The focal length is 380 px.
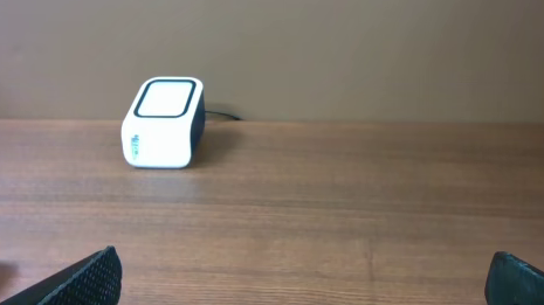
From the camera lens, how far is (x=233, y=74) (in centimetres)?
61.3

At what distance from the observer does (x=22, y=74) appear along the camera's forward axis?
64.2 centimetres

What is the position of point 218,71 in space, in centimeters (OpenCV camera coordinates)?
(-8.5, -13.0, 61.3)

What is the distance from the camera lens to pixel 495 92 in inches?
23.25

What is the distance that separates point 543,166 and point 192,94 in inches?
19.39

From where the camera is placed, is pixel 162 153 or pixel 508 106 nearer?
pixel 162 153

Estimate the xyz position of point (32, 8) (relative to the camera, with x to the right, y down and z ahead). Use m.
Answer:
(-0.361, -0.218, 0.589)

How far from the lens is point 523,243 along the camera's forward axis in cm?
35.9

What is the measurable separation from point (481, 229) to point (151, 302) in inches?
12.67

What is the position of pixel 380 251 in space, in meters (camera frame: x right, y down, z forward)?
(0.104, 0.095, 0.360)

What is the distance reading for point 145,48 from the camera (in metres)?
0.604

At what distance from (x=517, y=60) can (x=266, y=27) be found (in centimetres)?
40.1

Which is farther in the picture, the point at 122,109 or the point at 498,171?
the point at 122,109

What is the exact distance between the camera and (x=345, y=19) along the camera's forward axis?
0.556m

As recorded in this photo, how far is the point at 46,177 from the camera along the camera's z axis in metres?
0.505

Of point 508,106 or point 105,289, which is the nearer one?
point 105,289

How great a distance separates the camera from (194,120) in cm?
51.5

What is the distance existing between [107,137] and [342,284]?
1.444 feet

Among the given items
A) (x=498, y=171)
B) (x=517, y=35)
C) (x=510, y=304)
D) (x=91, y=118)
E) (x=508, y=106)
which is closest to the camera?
(x=510, y=304)

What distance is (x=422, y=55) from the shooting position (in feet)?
1.875

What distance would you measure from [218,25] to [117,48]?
0.166 meters

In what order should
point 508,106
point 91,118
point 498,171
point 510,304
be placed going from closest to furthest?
point 510,304
point 498,171
point 508,106
point 91,118

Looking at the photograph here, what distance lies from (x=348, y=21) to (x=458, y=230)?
340 mm
